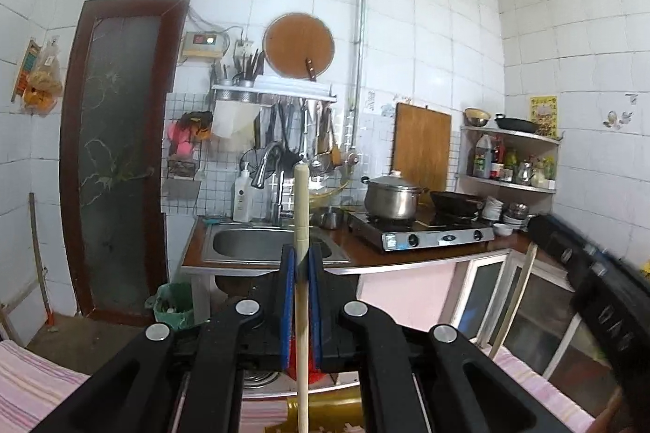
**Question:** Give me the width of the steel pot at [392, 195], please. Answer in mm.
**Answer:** ~229mm

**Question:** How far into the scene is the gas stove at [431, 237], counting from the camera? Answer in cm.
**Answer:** ~111.9cm

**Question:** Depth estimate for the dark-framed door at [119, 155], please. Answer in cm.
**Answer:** ~125.7cm

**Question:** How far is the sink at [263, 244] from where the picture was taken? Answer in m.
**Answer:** ~1.114m

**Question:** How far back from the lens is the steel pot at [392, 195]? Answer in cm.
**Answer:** ~116.3cm

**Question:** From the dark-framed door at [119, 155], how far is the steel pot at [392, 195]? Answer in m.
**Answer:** ~1.322m

